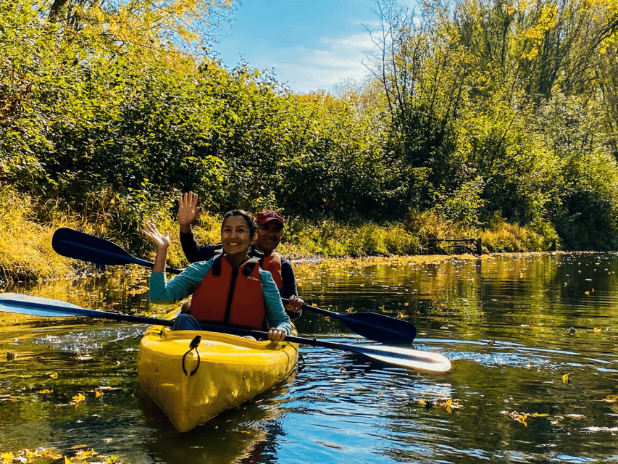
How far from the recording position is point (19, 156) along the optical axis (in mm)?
11602

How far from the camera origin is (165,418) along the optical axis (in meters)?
4.30

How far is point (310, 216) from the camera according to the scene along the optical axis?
70.3ft

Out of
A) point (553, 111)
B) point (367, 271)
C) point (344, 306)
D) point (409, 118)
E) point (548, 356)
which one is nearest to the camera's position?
point (548, 356)

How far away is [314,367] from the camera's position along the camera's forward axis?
19.7 ft

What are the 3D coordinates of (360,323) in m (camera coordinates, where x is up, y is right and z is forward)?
(-0.85, 0.48, 6.34)

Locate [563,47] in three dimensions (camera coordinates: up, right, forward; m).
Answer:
(10.14, 13.98, 37.41)

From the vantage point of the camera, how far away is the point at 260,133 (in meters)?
19.7

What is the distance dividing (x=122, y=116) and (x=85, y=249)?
902cm

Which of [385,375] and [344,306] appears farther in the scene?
[344,306]

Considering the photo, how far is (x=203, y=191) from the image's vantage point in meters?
17.2

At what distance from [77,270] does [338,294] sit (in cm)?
519

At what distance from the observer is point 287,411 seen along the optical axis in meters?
4.54

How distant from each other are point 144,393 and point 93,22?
1614 cm

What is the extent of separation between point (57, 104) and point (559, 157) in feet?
88.3

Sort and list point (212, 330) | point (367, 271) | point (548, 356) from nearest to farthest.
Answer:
point (212, 330), point (548, 356), point (367, 271)

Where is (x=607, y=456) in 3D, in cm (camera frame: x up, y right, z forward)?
(-120, 159, 363)

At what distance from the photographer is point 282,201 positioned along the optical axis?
2059 cm

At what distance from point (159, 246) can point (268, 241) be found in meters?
1.96

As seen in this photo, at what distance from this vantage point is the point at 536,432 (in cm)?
406

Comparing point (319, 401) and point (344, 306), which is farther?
point (344, 306)

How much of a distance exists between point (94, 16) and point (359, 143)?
9.15m

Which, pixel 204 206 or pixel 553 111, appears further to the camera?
pixel 553 111
